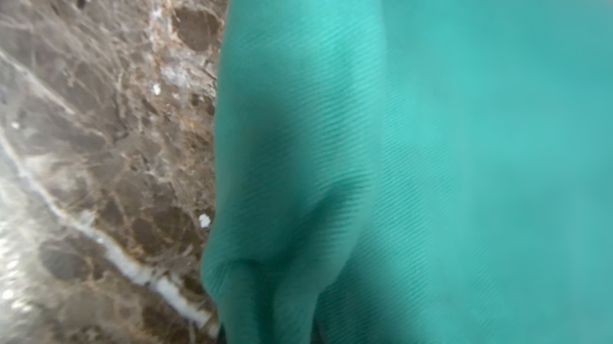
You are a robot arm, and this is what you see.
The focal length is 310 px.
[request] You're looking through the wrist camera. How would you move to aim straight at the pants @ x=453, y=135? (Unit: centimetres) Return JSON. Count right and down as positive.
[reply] {"right_cm": 7.7, "down_cm": -2.8}
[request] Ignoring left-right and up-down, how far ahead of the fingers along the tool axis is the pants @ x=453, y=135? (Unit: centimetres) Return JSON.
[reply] {"value_cm": 5.4}
